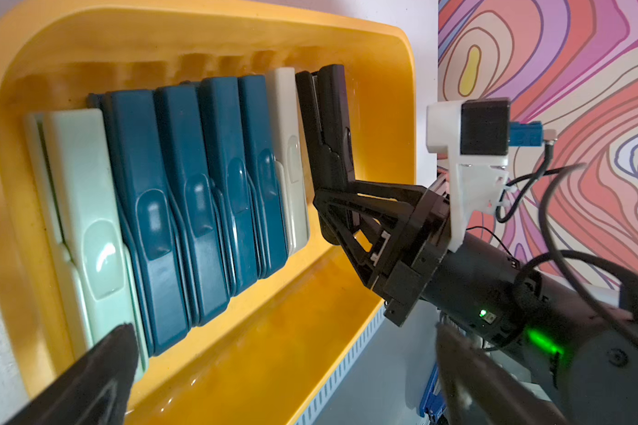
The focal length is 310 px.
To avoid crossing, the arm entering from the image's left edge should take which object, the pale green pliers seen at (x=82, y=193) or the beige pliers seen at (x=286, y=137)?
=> The pale green pliers
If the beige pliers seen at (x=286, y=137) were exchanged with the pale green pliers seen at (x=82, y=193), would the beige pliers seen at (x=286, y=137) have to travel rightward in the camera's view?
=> No
